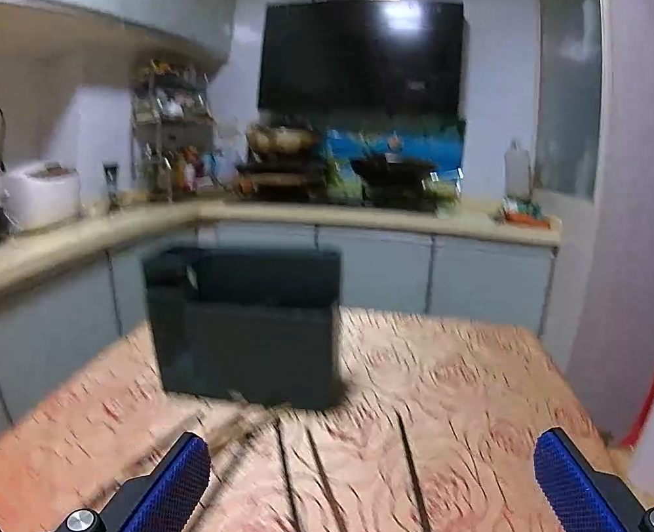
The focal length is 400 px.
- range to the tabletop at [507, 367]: 0.499 meters.
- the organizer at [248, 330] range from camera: 0.393 meters.
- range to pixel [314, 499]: 0.287 meters.
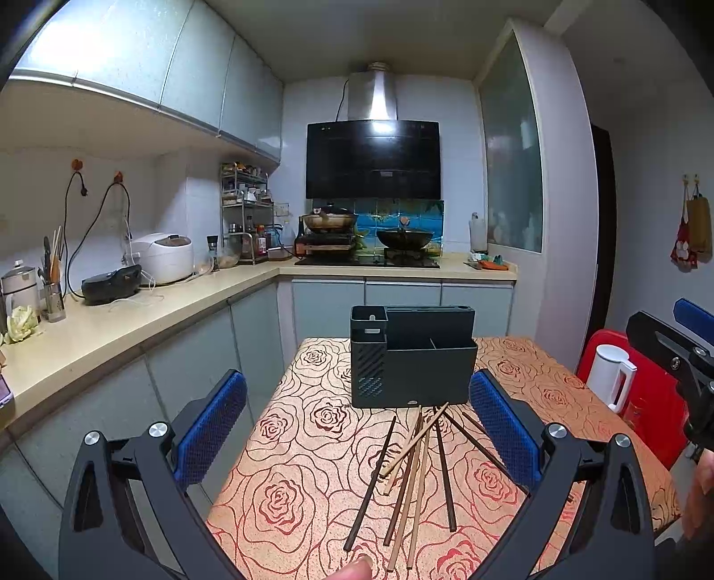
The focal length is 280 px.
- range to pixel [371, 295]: 1.310 meters.
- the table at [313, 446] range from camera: 0.352 meters.
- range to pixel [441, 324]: 0.449 meters.
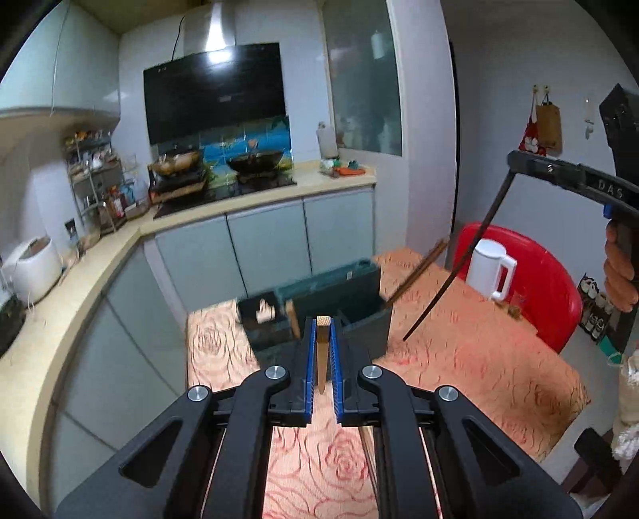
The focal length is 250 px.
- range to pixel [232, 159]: 1.119 meters.
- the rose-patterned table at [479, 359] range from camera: 0.356 meters.
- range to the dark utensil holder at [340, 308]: 0.359 meters.
